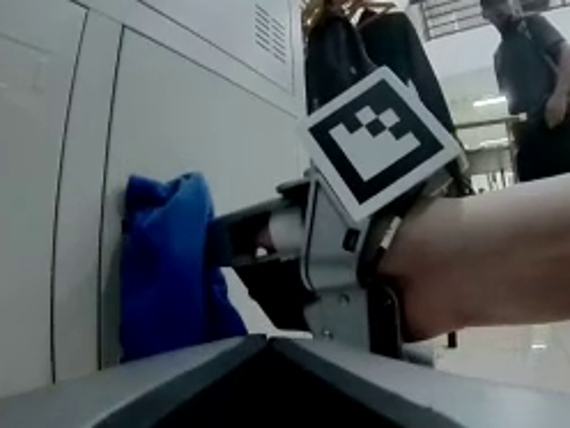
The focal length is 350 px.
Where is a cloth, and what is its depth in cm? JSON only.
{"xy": [171, 268], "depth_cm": 19.1}
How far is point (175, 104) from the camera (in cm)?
28.3
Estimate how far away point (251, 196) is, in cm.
35.1
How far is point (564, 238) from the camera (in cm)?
13.5
